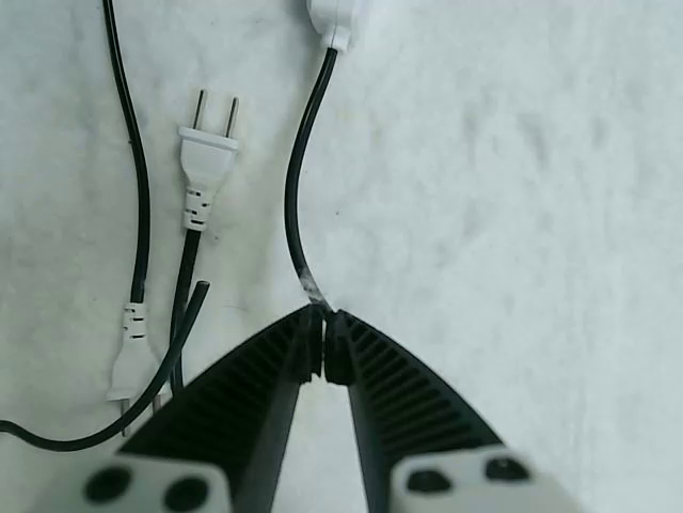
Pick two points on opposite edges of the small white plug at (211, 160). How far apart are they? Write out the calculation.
Actual span: about 2.0 cm
Edges: (180, 160), (235, 160)
Apparent span = 235 - 180 = 55 px
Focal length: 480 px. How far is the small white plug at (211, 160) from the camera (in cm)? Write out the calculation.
Distance from the camera = focal length * actual span / apparent span = 480 * 2.0 / 55 = 17.5 cm
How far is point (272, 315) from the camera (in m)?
0.197
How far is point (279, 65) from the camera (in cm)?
18.9
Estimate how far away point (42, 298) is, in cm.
20.1
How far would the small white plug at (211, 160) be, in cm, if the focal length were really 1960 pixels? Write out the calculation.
Distance from the camera = focal length * actual span / apparent span = 1960 * 2.0 / 55 = 71.3 cm
